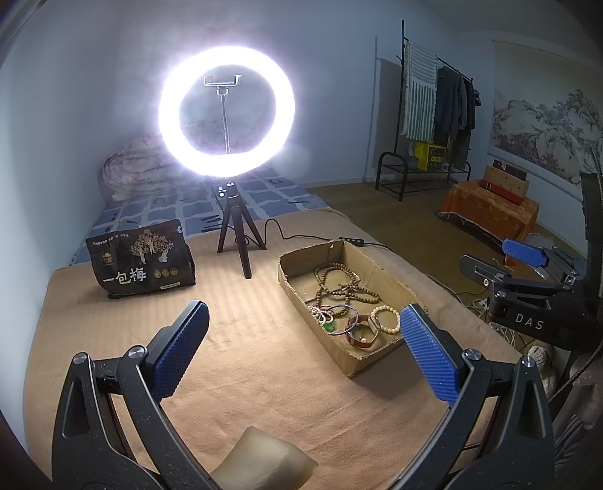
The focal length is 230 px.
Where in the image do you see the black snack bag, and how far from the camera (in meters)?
[141,264], 0.395 meters

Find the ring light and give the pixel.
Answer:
(226, 111)

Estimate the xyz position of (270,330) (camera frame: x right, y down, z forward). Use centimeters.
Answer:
(-5.5, 15.7, 36.9)

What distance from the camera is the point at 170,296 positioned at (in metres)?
0.419

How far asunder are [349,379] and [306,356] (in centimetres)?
7.7

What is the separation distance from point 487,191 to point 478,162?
5.032ft

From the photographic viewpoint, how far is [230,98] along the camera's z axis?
14.39 inches

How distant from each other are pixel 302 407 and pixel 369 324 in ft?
0.591

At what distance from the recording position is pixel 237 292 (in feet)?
1.474

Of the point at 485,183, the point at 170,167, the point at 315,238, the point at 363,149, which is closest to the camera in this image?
the point at 315,238

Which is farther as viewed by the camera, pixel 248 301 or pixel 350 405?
pixel 248 301

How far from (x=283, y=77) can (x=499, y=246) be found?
1.742m

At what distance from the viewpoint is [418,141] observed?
6.224 feet

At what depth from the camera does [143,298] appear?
15.77 inches

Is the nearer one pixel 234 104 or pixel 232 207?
pixel 234 104

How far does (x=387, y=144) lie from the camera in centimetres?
218.1

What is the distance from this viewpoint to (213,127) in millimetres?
1007

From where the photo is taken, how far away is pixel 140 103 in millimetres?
1035

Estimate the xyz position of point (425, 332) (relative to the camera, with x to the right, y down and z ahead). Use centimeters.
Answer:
(5.5, 4.2, 8.6)
